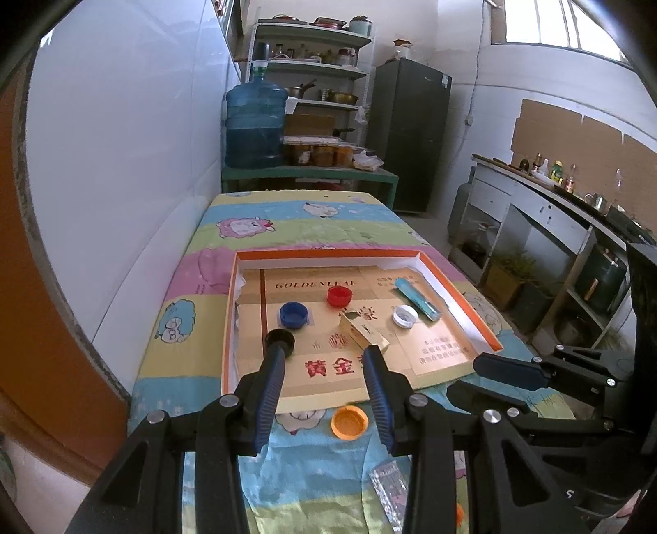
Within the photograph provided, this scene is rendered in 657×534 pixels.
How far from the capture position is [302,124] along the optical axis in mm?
989

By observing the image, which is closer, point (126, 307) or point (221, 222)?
point (126, 307)

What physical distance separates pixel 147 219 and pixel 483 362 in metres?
0.381

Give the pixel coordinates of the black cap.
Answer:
(280,340)

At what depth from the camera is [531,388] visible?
0.116 meters

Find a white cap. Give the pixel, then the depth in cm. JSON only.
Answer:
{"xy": [405, 316], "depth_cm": 30.1}

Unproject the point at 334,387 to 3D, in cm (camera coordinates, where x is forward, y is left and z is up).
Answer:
(22.3, -0.8, -9.4)

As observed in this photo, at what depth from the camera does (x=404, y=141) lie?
71.22 inches

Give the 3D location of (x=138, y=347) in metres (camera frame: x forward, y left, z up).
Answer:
(0.209, 0.200, -0.065)

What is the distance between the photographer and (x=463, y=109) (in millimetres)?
1624

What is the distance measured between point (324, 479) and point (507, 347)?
0.295 metres

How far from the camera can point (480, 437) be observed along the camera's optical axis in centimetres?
5.8

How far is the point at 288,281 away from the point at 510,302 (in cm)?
133.5

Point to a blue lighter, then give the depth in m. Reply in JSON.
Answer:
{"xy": [417, 297], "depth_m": 0.325}

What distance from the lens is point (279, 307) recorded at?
0.293 meters

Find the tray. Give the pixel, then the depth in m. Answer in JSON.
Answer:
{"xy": [438, 349], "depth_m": 0.272}

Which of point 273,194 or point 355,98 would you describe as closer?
point 273,194

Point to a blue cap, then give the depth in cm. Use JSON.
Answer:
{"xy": [293, 315], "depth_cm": 27.8}

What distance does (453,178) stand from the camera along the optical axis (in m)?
1.995

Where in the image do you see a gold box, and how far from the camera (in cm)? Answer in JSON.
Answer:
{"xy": [364, 331], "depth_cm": 25.8}

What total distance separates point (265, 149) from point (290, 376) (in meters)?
1.000

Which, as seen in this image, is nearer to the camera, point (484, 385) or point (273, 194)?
point (484, 385)

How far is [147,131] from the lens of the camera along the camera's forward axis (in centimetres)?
21.1
